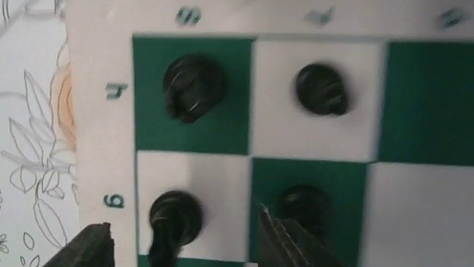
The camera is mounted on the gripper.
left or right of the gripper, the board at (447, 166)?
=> From what I can see, right.
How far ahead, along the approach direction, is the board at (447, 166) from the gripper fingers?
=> Looks like 3.2cm.
